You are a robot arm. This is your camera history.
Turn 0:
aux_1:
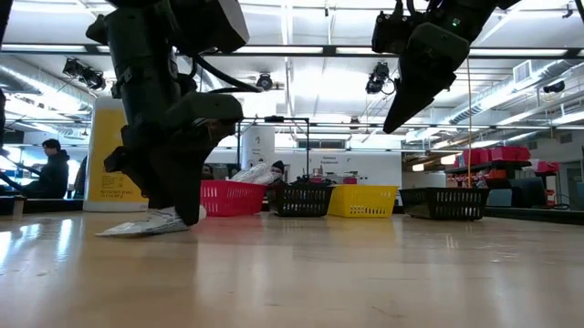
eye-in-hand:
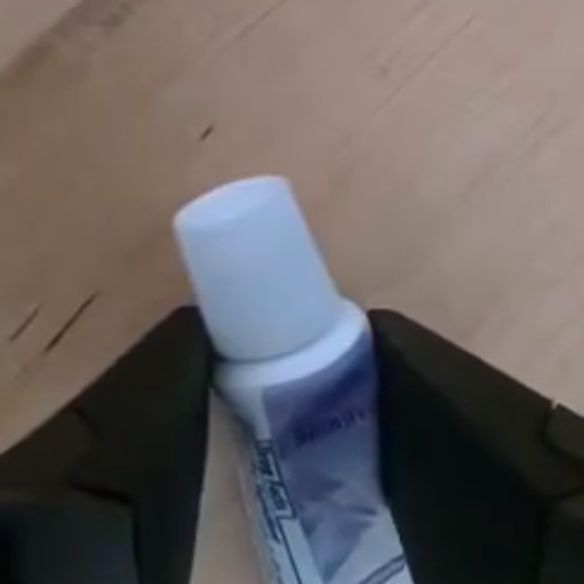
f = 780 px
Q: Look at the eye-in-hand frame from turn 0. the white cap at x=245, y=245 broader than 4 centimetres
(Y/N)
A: N
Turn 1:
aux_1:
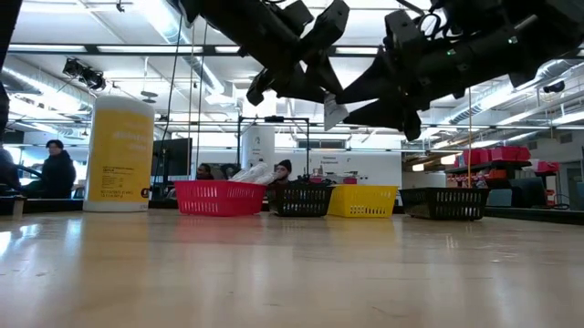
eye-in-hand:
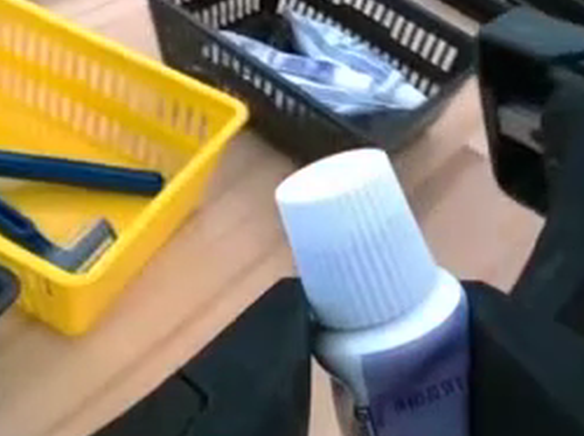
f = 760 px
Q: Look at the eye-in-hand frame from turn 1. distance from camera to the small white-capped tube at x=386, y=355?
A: Maybe 9.0 centimetres.
